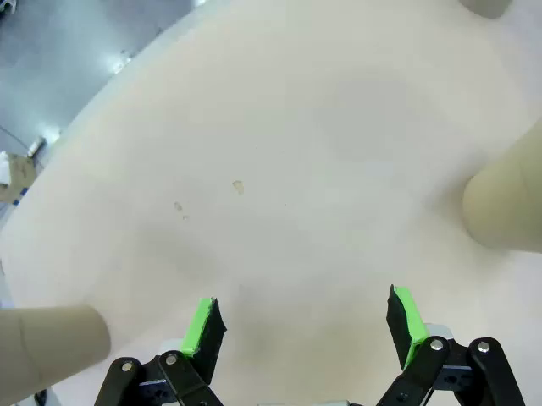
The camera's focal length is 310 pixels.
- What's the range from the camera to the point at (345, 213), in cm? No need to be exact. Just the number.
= 24
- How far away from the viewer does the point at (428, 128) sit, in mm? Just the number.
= 232
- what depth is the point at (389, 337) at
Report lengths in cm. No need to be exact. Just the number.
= 22
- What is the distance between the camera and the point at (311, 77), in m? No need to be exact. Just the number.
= 0.26
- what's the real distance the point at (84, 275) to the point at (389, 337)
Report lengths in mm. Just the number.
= 309
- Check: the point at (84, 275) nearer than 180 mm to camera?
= No
